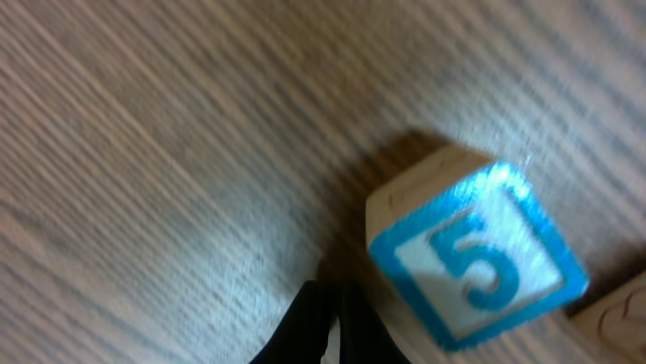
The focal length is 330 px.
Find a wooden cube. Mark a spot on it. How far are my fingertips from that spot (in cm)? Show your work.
Where the fingertips would meet: at (320, 299), depth ≈ 9.5 cm
Wooden cube: at (469, 252), depth ≈ 6.0 cm
Forward = object depth - fingertip depth = 6.0 - 9.5 = -3.5 cm
Right of the fingertips ≈ 2.8 cm
Down from the fingertips ≈ -2.1 cm
Total distance = √(forward² + right² + down²) = √((-3.5)² + 2.8² + (-2.1)²) = 4.9 cm
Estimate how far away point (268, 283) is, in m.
0.100
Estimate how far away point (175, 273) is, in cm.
10.3
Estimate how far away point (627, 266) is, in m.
0.086
